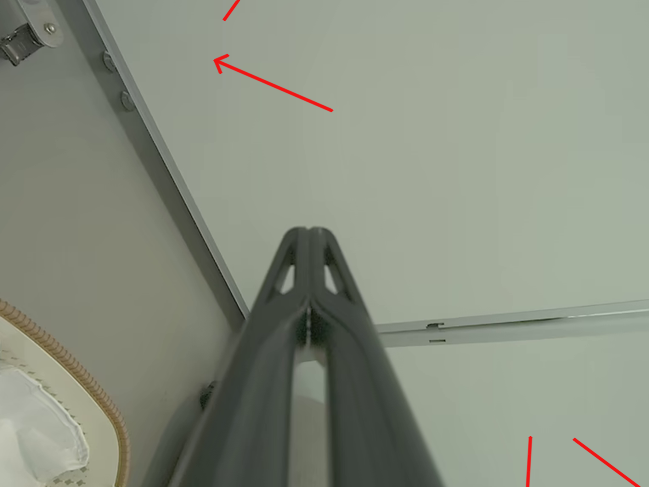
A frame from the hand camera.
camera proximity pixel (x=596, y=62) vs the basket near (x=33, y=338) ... the basket near (x=33, y=338)
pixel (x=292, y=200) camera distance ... 29.6 in
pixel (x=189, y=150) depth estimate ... 27.9 in
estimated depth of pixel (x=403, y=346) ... 37.8 in
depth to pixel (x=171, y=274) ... 32.0 in
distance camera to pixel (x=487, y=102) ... 23.8 in
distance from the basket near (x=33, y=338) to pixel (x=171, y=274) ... 17.5 in
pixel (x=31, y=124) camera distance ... 21.2 in
